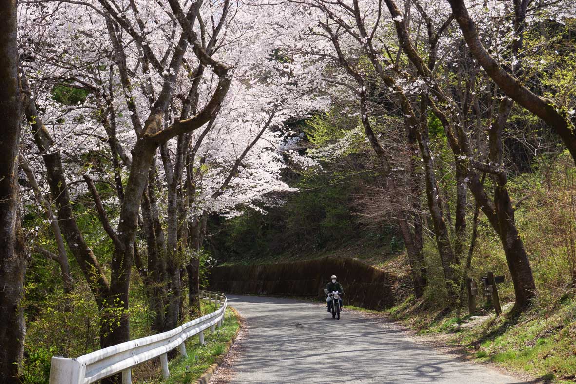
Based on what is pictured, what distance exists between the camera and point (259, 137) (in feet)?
68.4

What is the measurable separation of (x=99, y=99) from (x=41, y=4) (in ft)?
7.35

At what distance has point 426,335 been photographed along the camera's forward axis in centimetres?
1459

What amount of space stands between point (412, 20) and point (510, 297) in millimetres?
9545

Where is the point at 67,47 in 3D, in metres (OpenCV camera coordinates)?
(-5.24, -3.44, 13.77)

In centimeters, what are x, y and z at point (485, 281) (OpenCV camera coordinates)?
(450, 204, 1318)

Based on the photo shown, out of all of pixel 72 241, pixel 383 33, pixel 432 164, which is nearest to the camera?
pixel 72 241

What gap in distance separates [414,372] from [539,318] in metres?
3.27

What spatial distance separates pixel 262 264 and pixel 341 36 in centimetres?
2447

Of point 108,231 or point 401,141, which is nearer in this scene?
point 108,231

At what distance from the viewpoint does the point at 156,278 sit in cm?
1311

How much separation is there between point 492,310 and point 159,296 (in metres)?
7.99

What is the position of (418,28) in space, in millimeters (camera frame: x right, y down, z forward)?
(3794, -4745, 16812)

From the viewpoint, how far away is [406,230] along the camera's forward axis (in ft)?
66.2

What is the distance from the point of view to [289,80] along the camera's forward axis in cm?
2198

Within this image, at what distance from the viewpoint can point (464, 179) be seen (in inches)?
539

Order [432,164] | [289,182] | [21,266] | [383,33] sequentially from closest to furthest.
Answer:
[21,266] → [432,164] → [383,33] → [289,182]

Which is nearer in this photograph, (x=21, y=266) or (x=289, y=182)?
(x=21, y=266)

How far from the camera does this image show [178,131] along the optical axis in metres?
9.03

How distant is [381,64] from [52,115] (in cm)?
1125

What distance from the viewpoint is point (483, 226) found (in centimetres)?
1636

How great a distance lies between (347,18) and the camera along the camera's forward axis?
2030cm

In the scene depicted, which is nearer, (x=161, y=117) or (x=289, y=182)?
(x=161, y=117)
